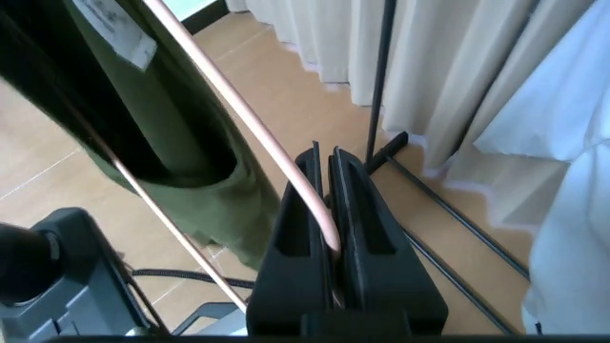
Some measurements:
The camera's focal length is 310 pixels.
How far does the camera sit from the spot at pixel (522, 252)? Use a full sentence. The spot at pixel (522, 252) appears at a camera distance of 0.880 m.
How far does the camera sit from the spot at pixel (319, 116)? Use a full sentence. The spot at pixel (319, 116) appears at a camera distance of 1.199 m.
How far does the camera sit from the spot at pixel (215, 51)? Use a full sentence. The spot at pixel (215, 51) appears at a camera distance of 1.471 m.
How far does the camera sit from the spot at pixel (479, 328)? Use a full sentence. The spot at pixel (479, 328) appears at a camera distance of 0.836 m.
How far does the camera sit from the spot at pixel (501, 136)? Use a full sentence. The spot at pixel (501, 136) appears at a camera distance of 0.685 m.
How far does the camera sit from the spot at pixel (536, 126)? Use a full sentence. The spot at pixel (536, 126) appears at a camera distance of 0.581 m.
